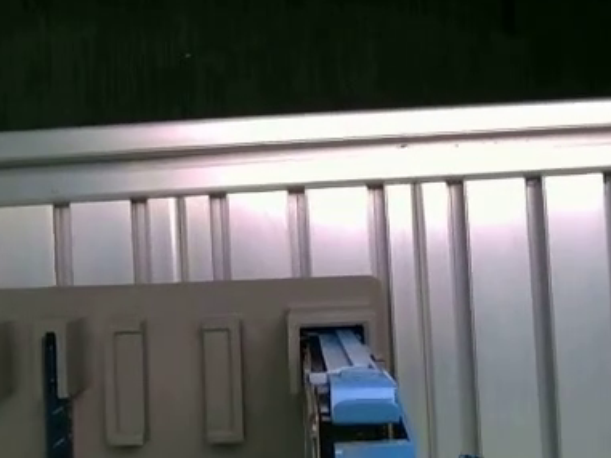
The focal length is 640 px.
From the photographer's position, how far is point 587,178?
1.043ft

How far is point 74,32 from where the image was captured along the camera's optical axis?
1137mm

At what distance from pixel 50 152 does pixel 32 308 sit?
7.8 cm

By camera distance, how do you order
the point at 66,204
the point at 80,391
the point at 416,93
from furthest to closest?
the point at 416,93 → the point at 66,204 → the point at 80,391

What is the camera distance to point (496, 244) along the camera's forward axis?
0.317 meters

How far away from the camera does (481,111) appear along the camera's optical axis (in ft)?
1.043

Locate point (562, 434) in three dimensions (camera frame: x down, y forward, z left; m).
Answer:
(0.102, 0.314, -0.128)

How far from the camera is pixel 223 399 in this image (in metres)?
0.299

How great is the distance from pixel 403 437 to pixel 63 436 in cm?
19.5

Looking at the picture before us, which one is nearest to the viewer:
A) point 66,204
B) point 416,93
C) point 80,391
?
point 80,391

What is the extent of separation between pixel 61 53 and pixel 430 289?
1.021m

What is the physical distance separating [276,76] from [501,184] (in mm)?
864

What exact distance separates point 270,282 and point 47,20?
3.368 ft

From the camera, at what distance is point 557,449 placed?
1.029ft

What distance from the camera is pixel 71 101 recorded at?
113.4cm

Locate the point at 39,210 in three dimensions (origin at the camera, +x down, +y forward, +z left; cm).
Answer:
(-0.9, 31.7, 13.3)

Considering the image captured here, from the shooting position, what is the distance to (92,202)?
31.7cm

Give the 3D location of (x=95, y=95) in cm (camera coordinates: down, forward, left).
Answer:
(-24.0, 113.3, 37.6)

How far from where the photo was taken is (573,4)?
1.135 meters

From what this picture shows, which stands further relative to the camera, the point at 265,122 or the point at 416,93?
the point at 416,93

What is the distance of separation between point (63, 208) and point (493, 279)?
0.219m

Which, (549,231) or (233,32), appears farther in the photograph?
(233,32)

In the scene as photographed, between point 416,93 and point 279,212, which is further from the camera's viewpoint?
point 416,93
